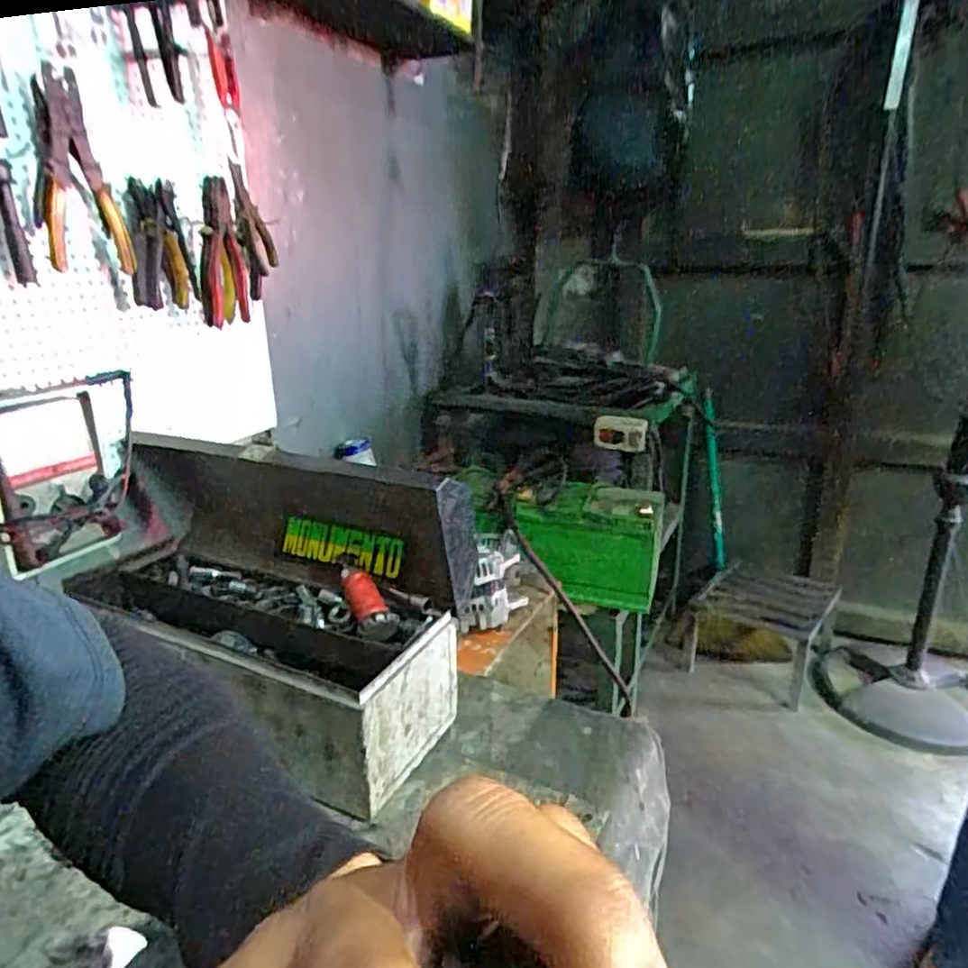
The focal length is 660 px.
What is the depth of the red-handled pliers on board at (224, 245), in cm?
94.7
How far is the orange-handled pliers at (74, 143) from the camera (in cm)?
76.0
